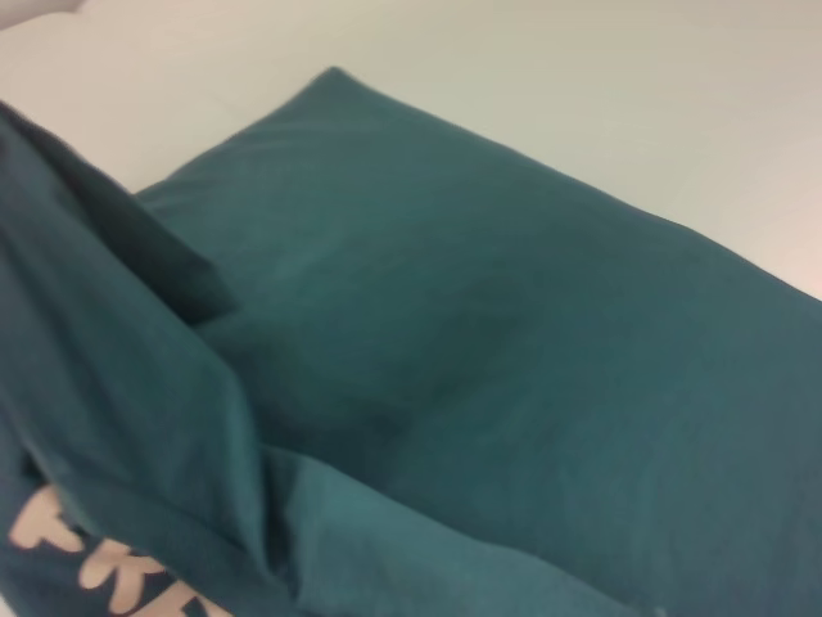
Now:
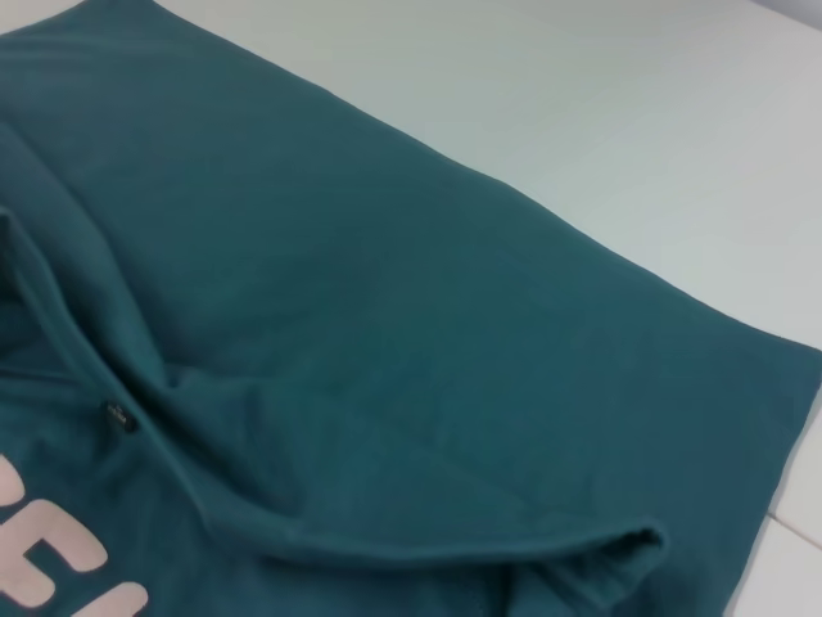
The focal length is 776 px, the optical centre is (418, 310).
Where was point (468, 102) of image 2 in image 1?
[647, 149]
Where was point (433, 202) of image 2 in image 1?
[619, 255]
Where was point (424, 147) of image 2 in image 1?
[607, 199]
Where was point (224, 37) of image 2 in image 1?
[420, 110]
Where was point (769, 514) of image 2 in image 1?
out of view
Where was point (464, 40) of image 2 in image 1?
[640, 84]
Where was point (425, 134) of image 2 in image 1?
[608, 186]
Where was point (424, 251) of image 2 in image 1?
[613, 304]
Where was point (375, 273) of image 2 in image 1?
[569, 328]
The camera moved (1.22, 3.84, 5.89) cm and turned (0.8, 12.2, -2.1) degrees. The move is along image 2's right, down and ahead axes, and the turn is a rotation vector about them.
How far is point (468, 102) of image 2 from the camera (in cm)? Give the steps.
Same point in image 1: (647, 149)
Lens distortion: small
With the camera's turn undone = (647, 149) rotated by (-0.8, -12.2, 2.1) degrees = (480, 172)
Shift in y = 172 - 102 = 70 px
Pixels from centre = 172 - 310 = -138 px
Depth = (focal length · move down - pixels from centre · move ahead) / shift = (776 · 3.84 - (-138) · 5.89) / 70 = (2979.84 - (-812.82)) / 70 = 3792.66 / 70 = 54.2 cm
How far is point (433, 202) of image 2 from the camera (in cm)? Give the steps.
Same point in image 1: (619, 255)
Lens distortion: small
With the camera's turn undone = (619, 255) rotated by (-0.8, -12.2, 2.1) degrees = (451, 272)
Shift in y = 272 - 202 = 70 px
Pixels from centre = 272 - 310 = -38 px
Depth = (focal length · move down - pixels from centre · move ahead) / shift = (776 · 3.84 - (-38) · 5.89) / 70 = (2979.84 - (-223.82)) / 70 = 3203.66 / 70 = 45.8 cm
